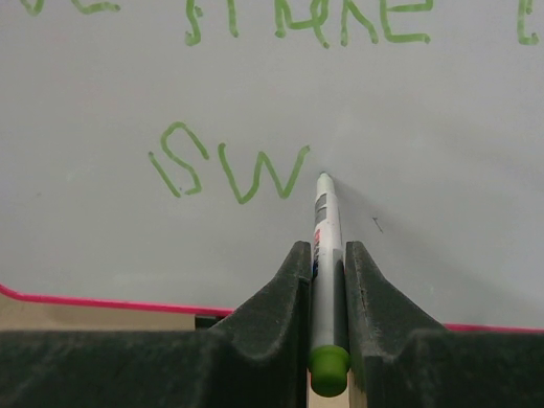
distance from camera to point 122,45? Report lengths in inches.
About 8.2 in
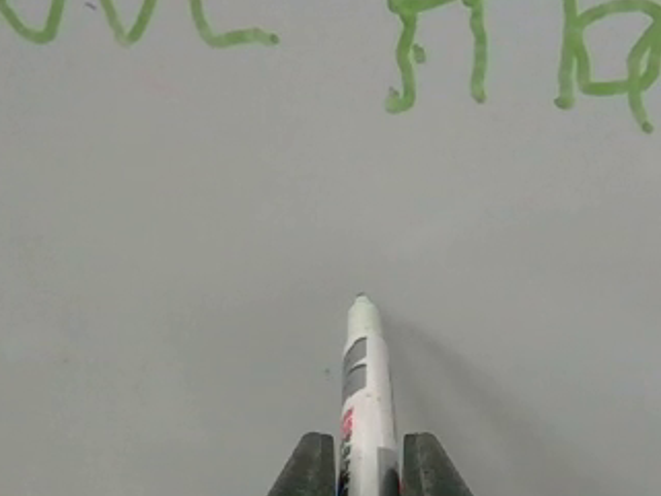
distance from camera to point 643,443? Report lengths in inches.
About 8.9 in
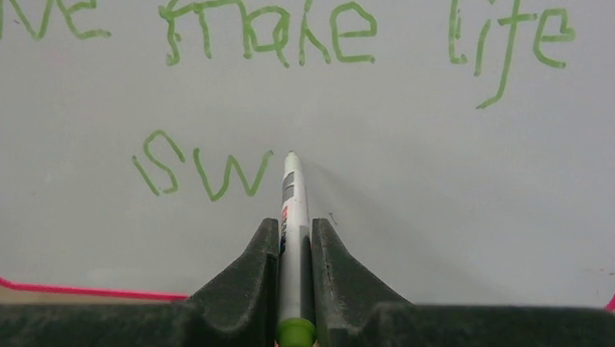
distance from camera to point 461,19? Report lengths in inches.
About 8.1 in
